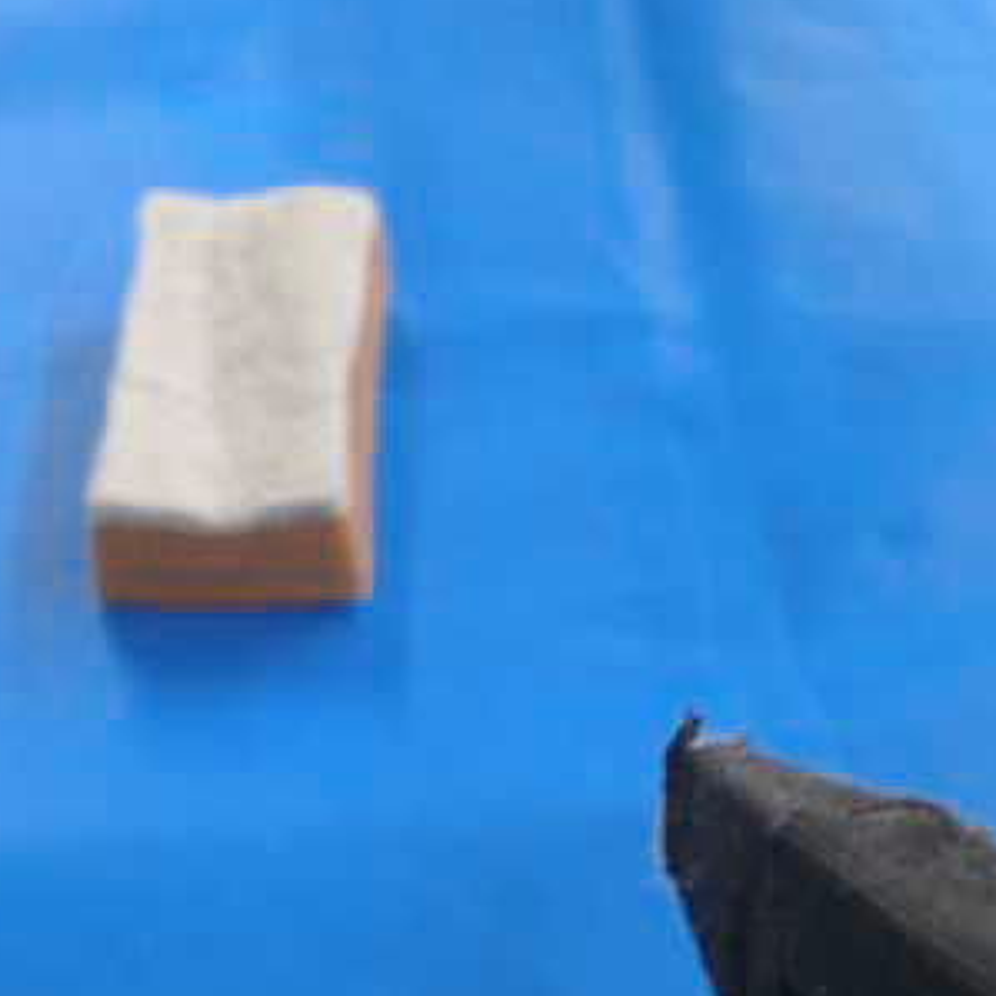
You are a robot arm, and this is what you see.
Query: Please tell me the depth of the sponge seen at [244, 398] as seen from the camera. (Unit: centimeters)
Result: 45.6cm
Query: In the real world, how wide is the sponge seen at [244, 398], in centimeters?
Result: 6.1cm
